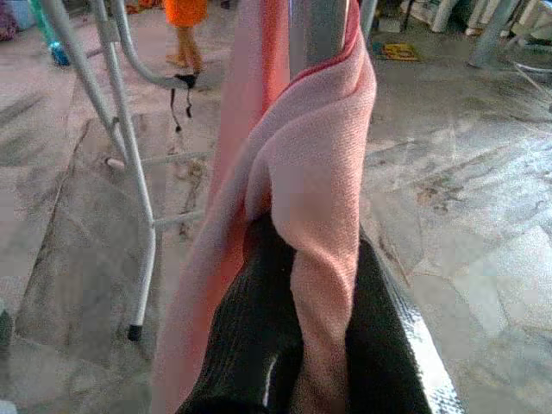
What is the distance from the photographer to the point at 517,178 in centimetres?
115.3

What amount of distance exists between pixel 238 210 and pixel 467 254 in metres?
1.015

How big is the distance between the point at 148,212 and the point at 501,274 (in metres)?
0.893

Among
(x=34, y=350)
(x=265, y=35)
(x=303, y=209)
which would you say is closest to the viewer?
(x=303, y=209)

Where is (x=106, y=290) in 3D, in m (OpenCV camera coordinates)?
(-0.400, 0.207, 0.813)

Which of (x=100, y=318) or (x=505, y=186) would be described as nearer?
(x=100, y=318)

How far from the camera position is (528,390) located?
725 mm

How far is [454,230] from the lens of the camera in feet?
3.236

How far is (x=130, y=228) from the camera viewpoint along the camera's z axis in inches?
36.29

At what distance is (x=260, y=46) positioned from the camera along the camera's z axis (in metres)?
0.117

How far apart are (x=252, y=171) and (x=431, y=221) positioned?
40.79 inches

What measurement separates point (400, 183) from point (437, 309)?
0.415 meters

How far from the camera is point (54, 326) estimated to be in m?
0.753

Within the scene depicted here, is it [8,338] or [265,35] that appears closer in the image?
[265,35]

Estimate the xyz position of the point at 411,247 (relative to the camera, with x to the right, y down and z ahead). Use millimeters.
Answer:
(365, 124, 938)

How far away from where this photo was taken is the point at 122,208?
0.962 metres

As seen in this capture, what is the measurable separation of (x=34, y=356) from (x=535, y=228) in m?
1.313

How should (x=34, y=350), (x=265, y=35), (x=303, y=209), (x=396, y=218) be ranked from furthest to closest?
(x=396, y=218)
(x=34, y=350)
(x=265, y=35)
(x=303, y=209)

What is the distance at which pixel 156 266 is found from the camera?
33.68 inches

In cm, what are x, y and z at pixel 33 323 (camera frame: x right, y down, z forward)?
(-53.1, 26.6, 75.4)

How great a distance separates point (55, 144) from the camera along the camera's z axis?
1.116m

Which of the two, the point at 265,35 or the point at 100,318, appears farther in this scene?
the point at 100,318

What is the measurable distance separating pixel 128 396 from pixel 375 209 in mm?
761
